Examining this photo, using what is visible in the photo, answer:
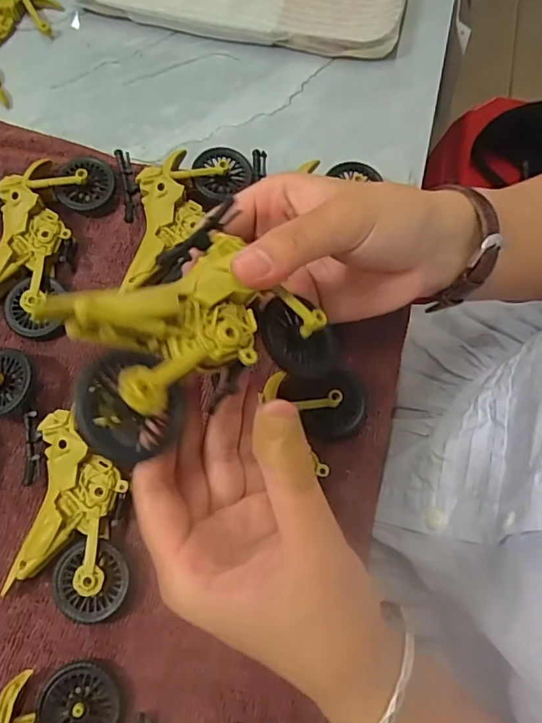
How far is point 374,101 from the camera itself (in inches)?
14.27

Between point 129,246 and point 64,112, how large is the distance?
0.389 feet

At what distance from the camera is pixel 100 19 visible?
14.21 inches

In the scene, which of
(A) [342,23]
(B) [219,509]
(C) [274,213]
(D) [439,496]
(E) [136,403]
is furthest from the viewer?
(A) [342,23]

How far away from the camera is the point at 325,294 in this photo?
0.251 meters

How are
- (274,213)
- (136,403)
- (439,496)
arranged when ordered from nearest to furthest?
(136,403), (274,213), (439,496)

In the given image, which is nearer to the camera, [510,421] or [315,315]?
[315,315]

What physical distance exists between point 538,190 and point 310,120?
0.485 feet

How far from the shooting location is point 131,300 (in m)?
0.170

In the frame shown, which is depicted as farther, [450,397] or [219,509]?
[450,397]

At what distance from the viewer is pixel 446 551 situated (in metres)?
0.318

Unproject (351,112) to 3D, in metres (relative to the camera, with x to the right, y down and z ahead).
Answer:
(0.054, -0.169, 0.359)

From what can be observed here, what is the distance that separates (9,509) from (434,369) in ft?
0.988

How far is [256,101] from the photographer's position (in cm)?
35.5

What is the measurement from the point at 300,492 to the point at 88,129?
0.292m

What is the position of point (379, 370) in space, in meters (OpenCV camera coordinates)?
(0.059, 0.005, 0.291)

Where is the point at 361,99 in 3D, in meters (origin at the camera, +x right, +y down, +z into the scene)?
(0.061, -0.180, 0.363)

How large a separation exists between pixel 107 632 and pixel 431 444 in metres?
0.231

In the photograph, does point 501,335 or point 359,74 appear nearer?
point 359,74

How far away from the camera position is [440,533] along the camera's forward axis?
326mm

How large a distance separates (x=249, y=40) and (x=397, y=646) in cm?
37.6

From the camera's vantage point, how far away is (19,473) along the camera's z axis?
26.2cm

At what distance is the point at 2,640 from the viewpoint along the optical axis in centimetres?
23.5
